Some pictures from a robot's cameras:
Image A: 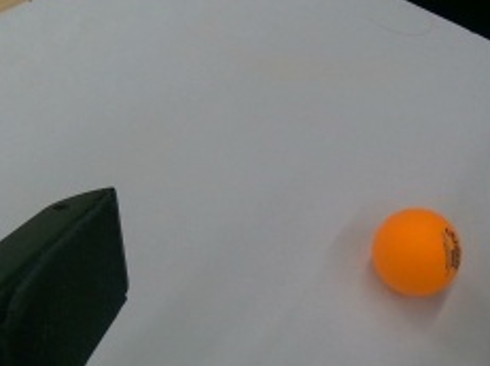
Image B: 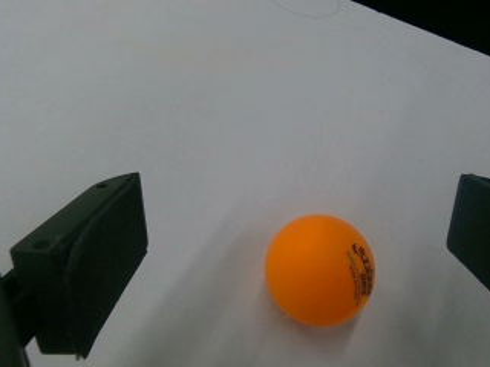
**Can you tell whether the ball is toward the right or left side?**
Right

